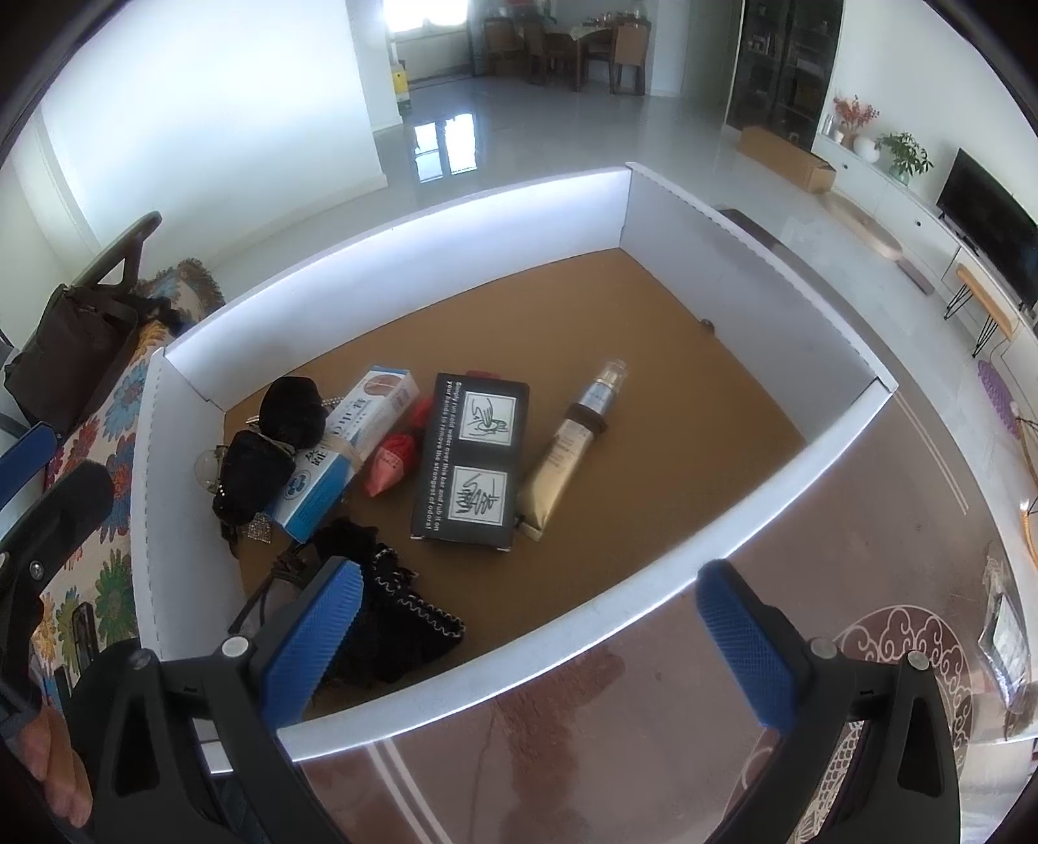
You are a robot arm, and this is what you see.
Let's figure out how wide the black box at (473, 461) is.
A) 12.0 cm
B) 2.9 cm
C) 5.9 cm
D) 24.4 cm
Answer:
C)
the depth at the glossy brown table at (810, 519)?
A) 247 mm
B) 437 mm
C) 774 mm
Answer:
A)
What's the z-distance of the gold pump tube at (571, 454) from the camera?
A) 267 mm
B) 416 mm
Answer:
A)
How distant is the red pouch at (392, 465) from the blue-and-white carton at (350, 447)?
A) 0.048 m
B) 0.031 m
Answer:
B)
